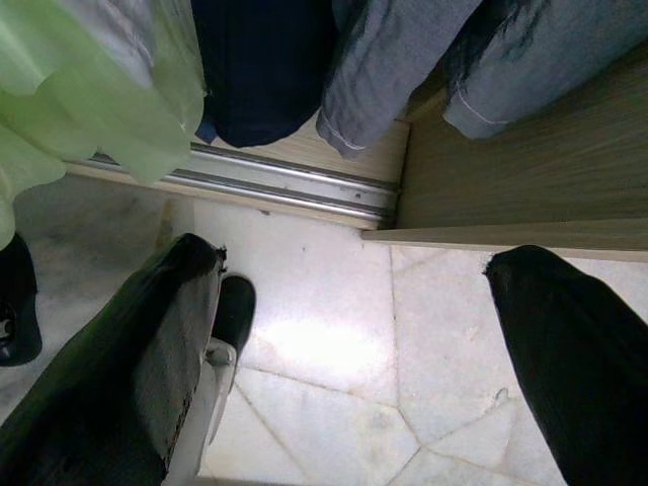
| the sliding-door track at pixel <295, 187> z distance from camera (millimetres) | 569 |
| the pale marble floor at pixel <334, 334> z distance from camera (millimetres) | 659 |
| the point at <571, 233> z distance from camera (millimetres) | 213 |
